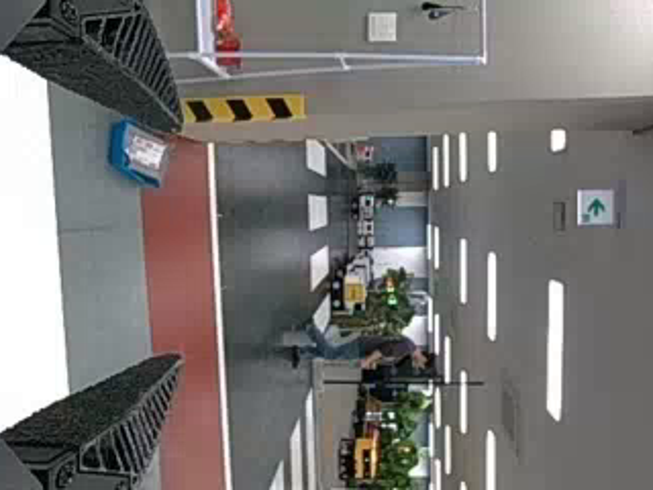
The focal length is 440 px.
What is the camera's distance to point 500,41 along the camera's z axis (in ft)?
6.12

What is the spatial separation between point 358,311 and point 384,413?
5.37 metres

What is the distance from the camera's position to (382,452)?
10460 mm

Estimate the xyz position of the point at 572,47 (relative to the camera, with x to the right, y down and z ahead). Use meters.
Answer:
(1.064, -0.854, 1.824)

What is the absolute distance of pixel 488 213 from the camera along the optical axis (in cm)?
644.0

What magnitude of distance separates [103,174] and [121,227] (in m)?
0.25

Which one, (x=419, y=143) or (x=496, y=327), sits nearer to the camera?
(x=496, y=327)

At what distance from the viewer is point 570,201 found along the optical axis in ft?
11.54

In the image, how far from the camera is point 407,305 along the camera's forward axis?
31.616 ft

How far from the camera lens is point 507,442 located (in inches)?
217.27

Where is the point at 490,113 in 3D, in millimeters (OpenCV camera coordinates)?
(813, -651, 2124)

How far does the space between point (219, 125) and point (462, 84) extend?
1.22m

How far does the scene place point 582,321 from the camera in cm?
332.6

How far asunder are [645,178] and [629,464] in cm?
181.4

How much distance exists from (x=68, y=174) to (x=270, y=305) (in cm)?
295.4

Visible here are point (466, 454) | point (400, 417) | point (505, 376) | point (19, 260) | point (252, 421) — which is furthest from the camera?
point (400, 417)

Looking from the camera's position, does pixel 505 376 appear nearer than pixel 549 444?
No

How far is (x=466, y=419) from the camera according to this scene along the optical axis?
322.22 inches

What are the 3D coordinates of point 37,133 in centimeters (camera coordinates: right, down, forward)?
(-30.7, -11.9, 48.9)

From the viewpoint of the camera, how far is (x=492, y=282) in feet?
20.17

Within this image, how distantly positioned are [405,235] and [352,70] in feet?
37.07

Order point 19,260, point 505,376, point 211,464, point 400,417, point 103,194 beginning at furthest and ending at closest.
1. point 400,417
2. point 505,376
3. point 211,464
4. point 103,194
5. point 19,260

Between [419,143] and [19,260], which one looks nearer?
[19,260]
